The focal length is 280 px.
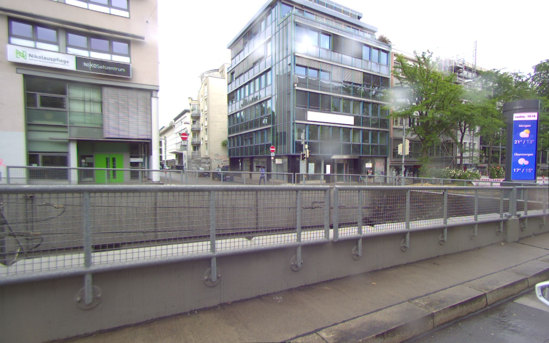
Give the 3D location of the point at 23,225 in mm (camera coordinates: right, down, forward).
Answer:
(-7289, 1443, 8106)

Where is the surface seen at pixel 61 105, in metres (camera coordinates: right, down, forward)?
(-13.95, -4.25, 18.28)

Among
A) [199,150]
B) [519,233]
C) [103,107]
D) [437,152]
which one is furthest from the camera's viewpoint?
[199,150]

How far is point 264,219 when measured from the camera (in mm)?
12057

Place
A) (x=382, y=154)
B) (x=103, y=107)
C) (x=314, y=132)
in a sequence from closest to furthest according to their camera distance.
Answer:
(x=103, y=107) → (x=314, y=132) → (x=382, y=154)

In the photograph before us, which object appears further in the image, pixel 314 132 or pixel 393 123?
pixel 393 123

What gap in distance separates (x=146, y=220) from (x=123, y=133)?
12786mm

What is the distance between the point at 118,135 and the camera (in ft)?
65.6

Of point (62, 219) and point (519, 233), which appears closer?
point (519, 233)

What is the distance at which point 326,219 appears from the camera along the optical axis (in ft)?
45.4

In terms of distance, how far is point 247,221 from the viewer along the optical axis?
11.7m

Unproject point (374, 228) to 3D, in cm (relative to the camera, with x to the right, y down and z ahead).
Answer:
(550, 299, 1588)

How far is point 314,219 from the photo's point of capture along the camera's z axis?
13487mm

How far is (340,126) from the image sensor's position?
100ft

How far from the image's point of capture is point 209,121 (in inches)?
2081

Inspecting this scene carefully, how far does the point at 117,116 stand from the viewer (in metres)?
19.8

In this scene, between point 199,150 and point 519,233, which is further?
point 199,150

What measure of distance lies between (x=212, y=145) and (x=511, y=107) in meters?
45.7

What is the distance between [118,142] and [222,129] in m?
33.4

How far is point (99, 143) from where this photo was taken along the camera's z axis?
2056cm

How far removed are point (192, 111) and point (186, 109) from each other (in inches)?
570

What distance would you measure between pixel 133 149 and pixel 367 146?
24.8 meters

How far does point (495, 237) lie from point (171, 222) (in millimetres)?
9389
